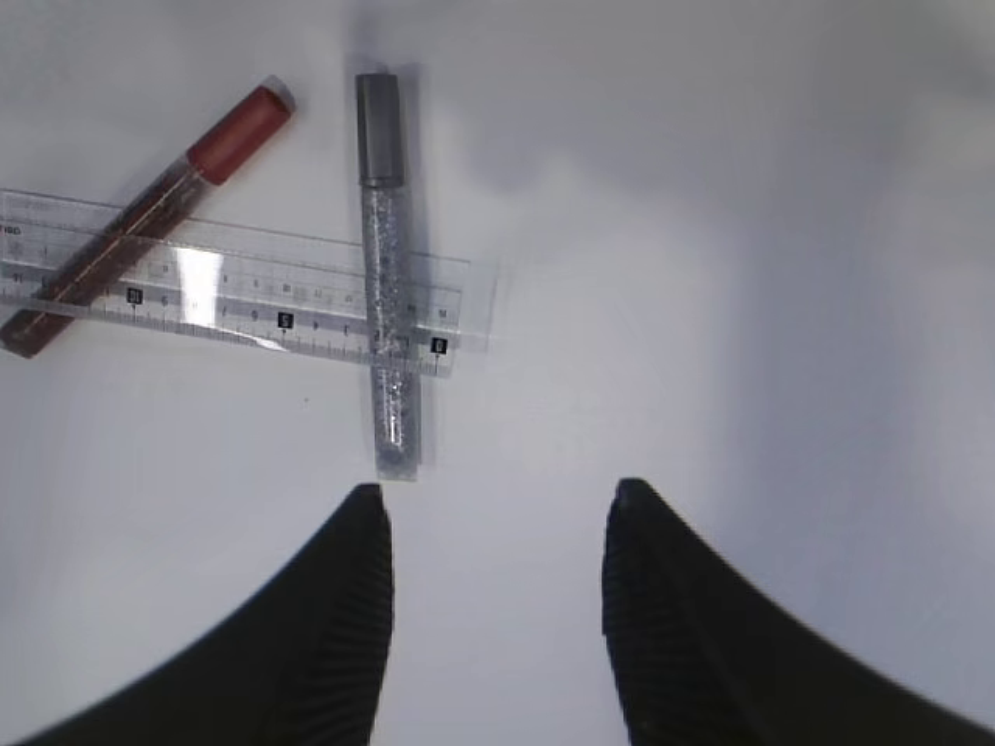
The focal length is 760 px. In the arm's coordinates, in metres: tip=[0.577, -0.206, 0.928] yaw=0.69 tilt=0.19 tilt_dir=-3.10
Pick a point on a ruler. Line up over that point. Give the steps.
Ruler: at (235, 292)
Going straight down, the gripper lands at: (548, 300)
Offset right in the image ≈ -0.098 m
Offset up in the image ≈ 0.002 m
Image right, in the arm's axes = (cos(yaw), sin(yaw)) = (cos(0.69), sin(0.69)) = (0.771, 0.637)
Image up, in the arm's axes = (-sin(yaw), cos(yaw)) = (-0.637, 0.771)
Move = offset right × image right + offset up × image up = -0.098 × (0.771, 0.637) + 0.002 × (-0.637, 0.771) = (-0.077, -0.061) m
New position = tip + move = (0.577, -0.206) + (-0.077, -0.061) = (0.500, -0.267) m
Length of the move = √((-0.077)² + (-0.061)²) = 0.098 m
Lined up already (within 0.02 m)? 0.098 ≥ 0.02, so no
